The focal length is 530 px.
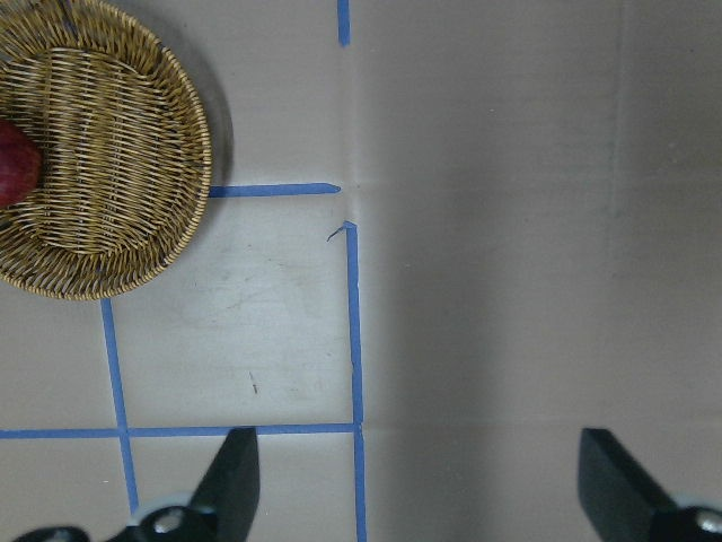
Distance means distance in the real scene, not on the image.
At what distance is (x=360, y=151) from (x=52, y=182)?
0.278 meters

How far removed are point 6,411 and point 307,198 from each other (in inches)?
15.01

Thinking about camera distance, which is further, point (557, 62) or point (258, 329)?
point (258, 329)

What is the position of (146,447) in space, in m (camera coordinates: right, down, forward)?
(-0.231, 0.183, 0.542)

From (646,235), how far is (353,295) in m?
0.277

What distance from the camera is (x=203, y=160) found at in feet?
1.442

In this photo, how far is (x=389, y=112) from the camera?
46.1 cm

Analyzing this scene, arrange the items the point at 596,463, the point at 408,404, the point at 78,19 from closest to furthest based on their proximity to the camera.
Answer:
the point at 596,463 < the point at 78,19 < the point at 408,404

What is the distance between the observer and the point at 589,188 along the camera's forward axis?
474 mm

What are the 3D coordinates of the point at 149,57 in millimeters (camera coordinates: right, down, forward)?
(-182, -176, 433)

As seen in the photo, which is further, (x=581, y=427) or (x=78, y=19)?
(x=581, y=427)

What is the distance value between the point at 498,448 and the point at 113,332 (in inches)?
15.75

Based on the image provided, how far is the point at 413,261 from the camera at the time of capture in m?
0.493

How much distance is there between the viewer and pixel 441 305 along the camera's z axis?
503 mm

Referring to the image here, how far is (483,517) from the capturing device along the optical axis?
55.8cm

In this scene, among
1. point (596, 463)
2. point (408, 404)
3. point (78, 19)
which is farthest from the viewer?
point (408, 404)

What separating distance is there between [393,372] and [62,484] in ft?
1.218

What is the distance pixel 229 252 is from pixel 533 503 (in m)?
0.405

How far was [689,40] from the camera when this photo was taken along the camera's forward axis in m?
0.444

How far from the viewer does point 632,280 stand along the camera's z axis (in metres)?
0.495

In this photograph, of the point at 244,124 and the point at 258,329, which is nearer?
the point at 244,124

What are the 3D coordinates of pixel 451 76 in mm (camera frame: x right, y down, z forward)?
(70, -167, 453)

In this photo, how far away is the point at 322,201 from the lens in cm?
48.1
